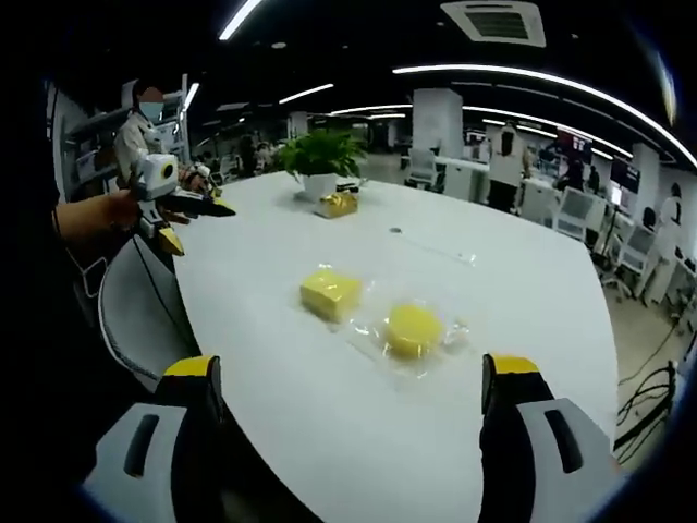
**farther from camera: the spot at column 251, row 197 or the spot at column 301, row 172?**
The spot at column 251, row 197 is the more distant one.

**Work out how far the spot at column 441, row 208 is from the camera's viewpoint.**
Its depth is about 91.2 centimetres.

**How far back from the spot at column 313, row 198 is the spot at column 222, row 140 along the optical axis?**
Roughly 334.6 centimetres.

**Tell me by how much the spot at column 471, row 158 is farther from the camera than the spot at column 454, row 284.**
Roughly 414.8 centimetres.

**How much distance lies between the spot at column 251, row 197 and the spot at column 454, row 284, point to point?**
Best guess: 114.0 centimetres.

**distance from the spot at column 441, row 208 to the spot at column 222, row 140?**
I get 544.6 centimetres.

